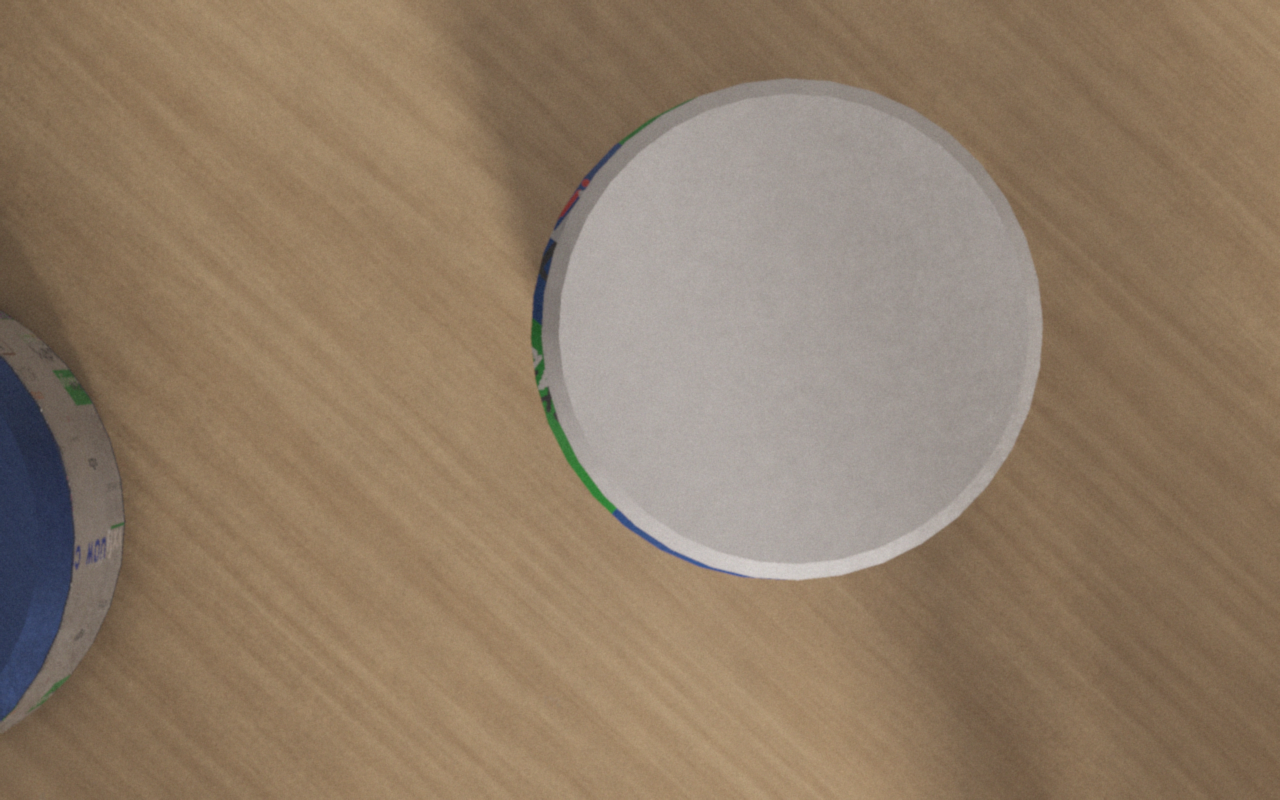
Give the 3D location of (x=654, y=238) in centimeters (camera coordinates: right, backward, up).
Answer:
(0.2, -18.5, 1.8)

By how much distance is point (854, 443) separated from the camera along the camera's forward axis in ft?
0.609

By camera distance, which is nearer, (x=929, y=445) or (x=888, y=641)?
(x=929, y=445)

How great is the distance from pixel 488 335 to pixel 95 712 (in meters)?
0.097

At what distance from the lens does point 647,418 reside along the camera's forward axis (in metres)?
0.185

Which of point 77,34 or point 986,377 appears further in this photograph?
point 77,34

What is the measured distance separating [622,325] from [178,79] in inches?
5.69

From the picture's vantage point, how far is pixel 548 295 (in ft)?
0.612

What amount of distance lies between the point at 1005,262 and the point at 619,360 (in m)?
0.044

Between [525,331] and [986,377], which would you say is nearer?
[986,377]

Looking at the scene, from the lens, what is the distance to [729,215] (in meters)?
0.185

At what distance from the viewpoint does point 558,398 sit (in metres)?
0.187

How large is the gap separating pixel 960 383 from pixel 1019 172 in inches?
4.79

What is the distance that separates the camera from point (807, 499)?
186 millimetres

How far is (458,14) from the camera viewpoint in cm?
29.6

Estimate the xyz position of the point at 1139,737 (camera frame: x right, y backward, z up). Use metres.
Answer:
(0.089, -0.299, -0.060)

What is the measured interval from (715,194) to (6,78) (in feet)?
0.548

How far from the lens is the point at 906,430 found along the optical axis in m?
0.185

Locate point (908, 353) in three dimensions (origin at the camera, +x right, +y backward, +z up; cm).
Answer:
(3.0, -18.5, 0.5)

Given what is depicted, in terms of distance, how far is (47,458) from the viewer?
265 millimetres

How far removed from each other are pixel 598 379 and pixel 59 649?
13.3cm
